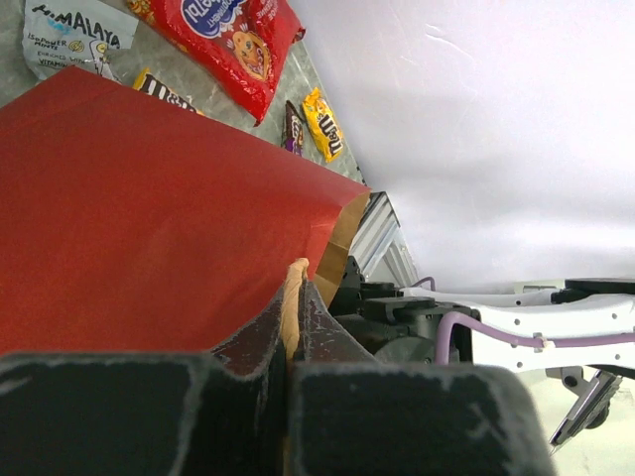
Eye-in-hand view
How far is pixel (166, 74) from me, looking through this camera?
(1) 17.8 in
(2) 10.0 in
1
What's the distance to pixel (56, 174) from the camera position?
(1) 2.9 in
(2) 4.5 in
(3) 6.8 in
(4) 1.9 in
3
Estimate the camera's range to pixel (571, 271).
(1) 4.2 in
(2) 28.8 in
(3) 8.0 in
(4) 15.2 in
2
What depth would a depth sensor at the camera report for pixel (26, 50)?
(1) 8.5 in
(2) 13.4 in
2
